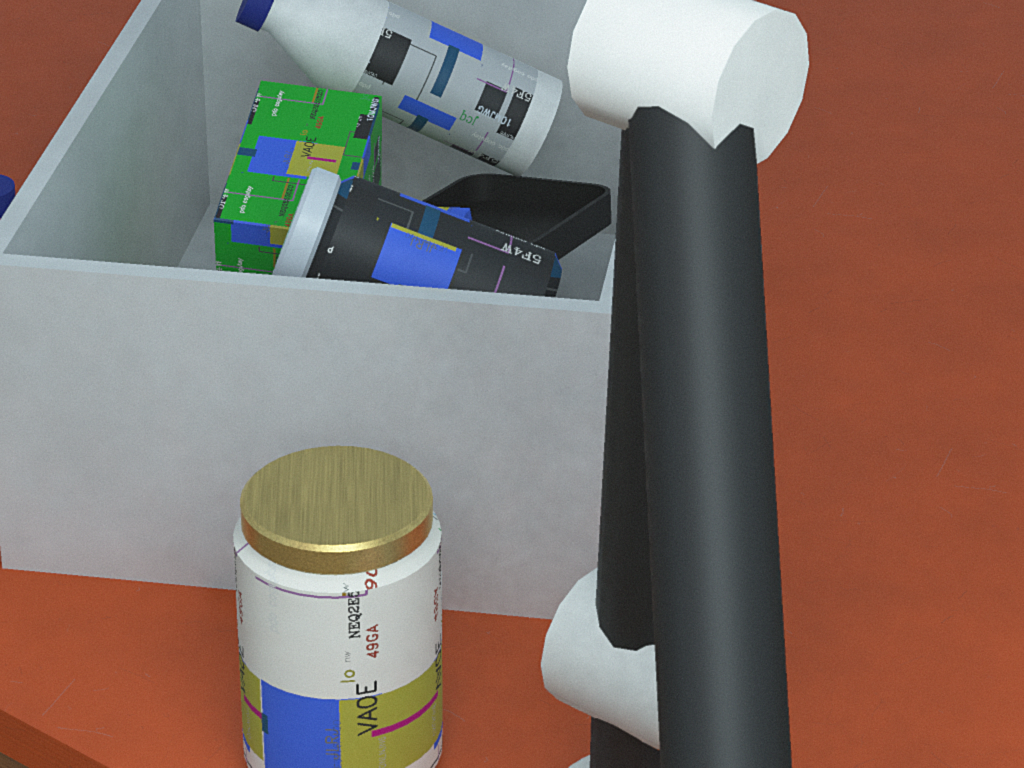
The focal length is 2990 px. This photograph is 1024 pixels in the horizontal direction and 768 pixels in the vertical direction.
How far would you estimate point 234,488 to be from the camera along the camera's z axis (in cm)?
141.7

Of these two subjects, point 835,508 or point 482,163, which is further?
point 482,163

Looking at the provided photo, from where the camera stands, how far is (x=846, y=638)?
1.416 metres

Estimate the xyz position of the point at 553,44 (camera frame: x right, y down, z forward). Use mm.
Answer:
(24, -194, 1703)

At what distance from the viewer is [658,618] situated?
104.9cm

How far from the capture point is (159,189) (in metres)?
1.665

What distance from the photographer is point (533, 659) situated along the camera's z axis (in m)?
1.400

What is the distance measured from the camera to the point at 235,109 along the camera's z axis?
69.09 inches

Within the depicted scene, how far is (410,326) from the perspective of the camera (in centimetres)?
135.7

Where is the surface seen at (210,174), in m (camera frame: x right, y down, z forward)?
(-0.180, -0.125, 1.780)

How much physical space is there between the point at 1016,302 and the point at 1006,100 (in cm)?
27.0

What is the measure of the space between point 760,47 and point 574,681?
0.944 feet

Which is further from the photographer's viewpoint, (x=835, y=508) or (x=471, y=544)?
(x=835, y=508)

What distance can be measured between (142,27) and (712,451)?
2.153ft

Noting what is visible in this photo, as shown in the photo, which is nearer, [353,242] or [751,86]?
[751,86]

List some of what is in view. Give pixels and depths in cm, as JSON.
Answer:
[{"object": "jar", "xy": [339, 612], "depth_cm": 124.3}]

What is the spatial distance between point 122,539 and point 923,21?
0.822 m

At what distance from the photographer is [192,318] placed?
137.2 centimetres
